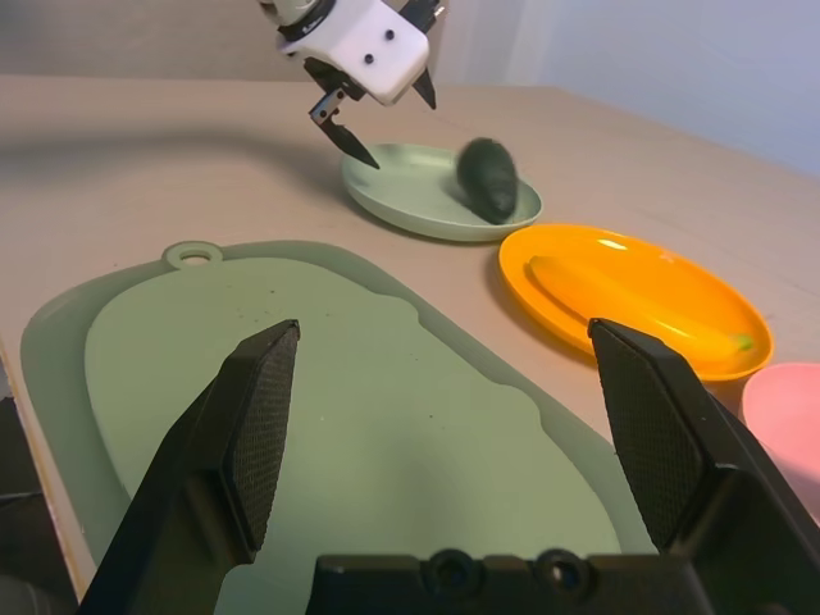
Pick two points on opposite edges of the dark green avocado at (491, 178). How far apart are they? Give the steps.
Physical span ≈ 4.7 cm
Edges: (465, 192), (515, 167)
Apparent span = sqrt((515 - 465)^2 + (192 - 167)^2) = 56 px
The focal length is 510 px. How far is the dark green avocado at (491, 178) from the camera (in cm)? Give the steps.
Depth = focal length * physical span / apparent span = 510 * 4.7 / 56 = 42.8 cm
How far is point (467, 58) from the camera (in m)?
1.016
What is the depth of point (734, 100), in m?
0.781
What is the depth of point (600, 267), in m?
0.387
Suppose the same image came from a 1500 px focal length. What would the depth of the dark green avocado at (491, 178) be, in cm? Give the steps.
Depth = focal length * physical span / apparent span = 1500 * 4.7 / 56 = 125.9 cm
